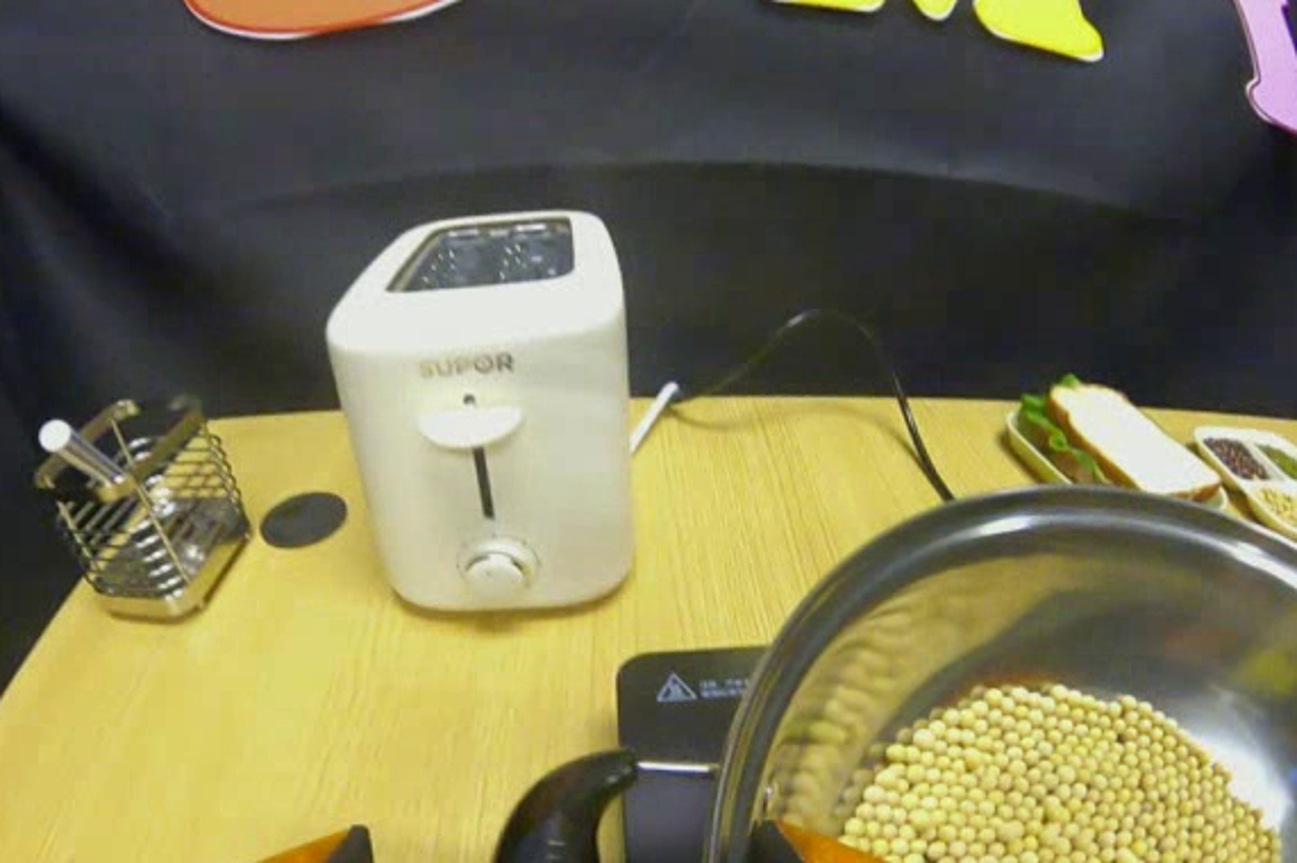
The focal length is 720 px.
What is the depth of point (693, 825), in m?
0.19
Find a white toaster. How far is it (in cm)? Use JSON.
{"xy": [478, 319], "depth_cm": 24.0}
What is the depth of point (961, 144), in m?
0.43
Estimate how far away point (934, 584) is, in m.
0.19
